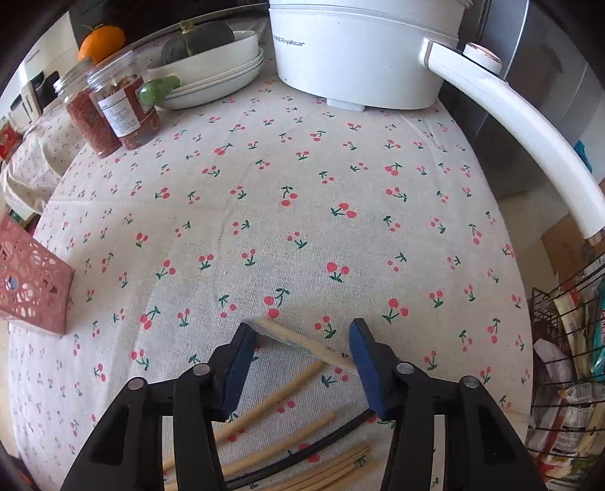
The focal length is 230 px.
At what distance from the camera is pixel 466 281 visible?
0.13 m

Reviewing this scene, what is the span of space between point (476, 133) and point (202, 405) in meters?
0.45

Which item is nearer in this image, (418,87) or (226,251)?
(226,251)

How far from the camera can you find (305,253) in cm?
14.4

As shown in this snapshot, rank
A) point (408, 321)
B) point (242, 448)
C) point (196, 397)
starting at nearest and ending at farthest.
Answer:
point (196, 397), point (242, 448), point (408, 321)

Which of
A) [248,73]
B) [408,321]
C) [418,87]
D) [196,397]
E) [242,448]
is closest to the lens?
[196,397]

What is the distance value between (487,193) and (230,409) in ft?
0.84

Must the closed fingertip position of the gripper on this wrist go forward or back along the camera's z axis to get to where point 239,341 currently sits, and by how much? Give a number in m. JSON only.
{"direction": "back", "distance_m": 0.033}

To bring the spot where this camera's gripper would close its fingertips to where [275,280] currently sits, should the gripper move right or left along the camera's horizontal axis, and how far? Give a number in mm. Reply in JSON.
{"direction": "left", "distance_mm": 18}

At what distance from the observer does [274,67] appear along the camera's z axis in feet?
0.87

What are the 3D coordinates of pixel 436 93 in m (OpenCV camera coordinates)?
(0.154, -0.201, 0.182)

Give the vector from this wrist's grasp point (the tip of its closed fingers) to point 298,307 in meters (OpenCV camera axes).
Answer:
(-0.005, -0.013, 0.001)

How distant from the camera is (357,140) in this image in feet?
0.62

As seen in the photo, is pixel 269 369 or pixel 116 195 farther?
pixel 116 195

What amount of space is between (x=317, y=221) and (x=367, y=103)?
0.507 ft

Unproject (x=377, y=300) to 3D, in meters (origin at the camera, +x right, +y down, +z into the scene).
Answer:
(0.043, 0.021, 0.131)

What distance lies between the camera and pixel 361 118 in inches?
7.99

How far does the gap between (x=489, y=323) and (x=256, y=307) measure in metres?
0.16

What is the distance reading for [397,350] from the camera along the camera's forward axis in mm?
119

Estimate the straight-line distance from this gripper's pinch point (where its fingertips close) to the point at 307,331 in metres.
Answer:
0.005

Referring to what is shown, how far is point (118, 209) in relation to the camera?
0.16 m

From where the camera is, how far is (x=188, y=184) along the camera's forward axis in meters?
0.17

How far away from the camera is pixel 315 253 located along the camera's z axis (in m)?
0.14

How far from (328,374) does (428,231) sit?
0.388 ft

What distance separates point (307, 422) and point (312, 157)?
0.616ft

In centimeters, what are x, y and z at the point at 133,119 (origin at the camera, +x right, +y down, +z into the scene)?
(-18.7, -16.0, 16.6)

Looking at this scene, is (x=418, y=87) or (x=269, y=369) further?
(x=418, y=87)
